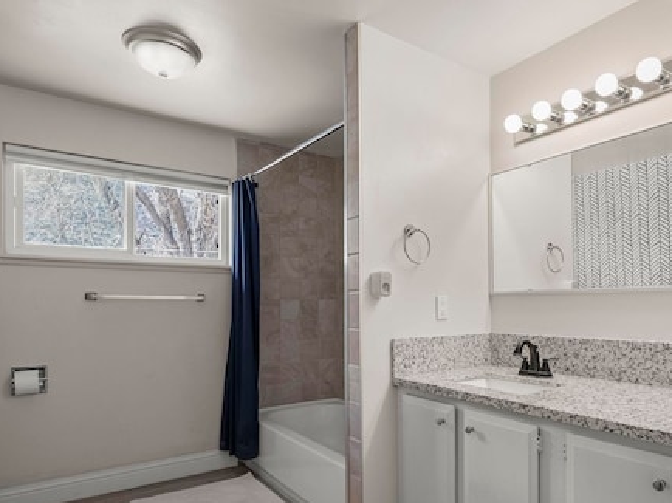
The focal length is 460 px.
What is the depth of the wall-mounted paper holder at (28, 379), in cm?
255.7
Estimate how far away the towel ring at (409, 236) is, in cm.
213.1
